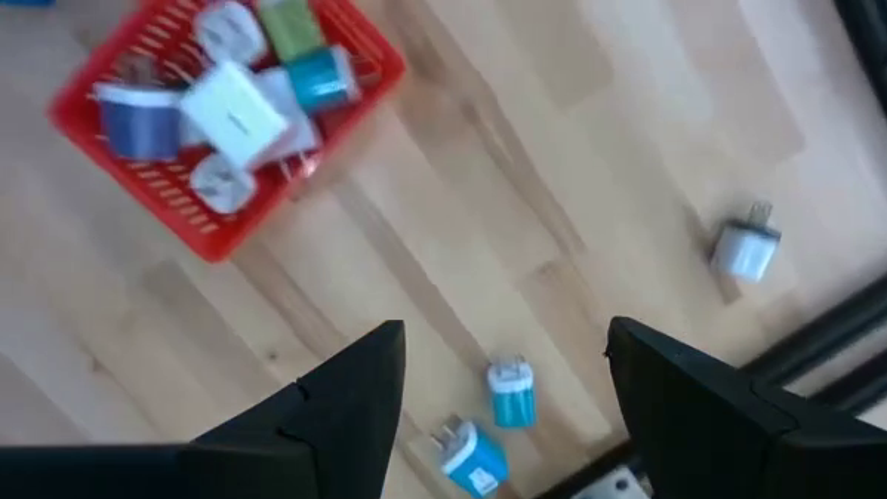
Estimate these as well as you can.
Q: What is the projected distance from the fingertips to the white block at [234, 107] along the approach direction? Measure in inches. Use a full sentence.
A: The axial distance from the jaws to the white block at [234, 107] is 6.6 inches.
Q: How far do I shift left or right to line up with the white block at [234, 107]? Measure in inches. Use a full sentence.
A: The left-right offset of the white block at [234, 107] with respect to the end effector is 5.4 inches left.
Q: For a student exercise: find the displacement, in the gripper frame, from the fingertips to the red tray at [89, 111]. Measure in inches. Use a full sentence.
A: The arm brings its fingertips to the red tray at [89, 111] by translating the gripper 8.4 inches left, 1.7 inches up and 6.6 inches forward.
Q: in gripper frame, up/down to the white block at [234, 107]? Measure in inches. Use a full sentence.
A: In the wrist view, the vertical jog that puts the tool tip in line with the white block at [234, 107] is 1.8 inches up.
